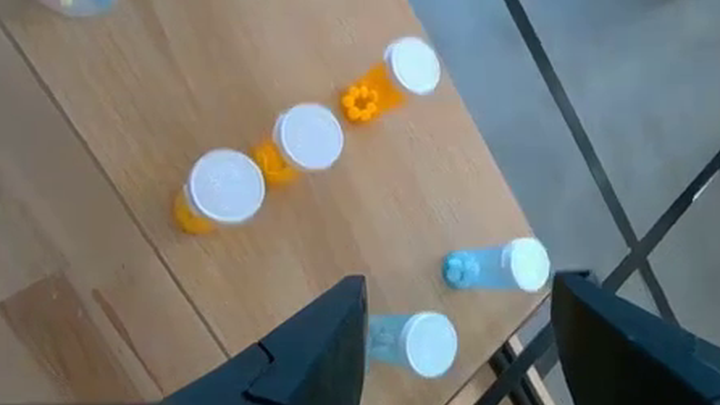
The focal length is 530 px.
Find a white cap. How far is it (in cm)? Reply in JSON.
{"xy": [226, 181], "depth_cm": 18.5}
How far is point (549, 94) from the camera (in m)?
1.87
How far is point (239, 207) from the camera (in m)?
0.19
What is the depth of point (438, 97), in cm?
32.6
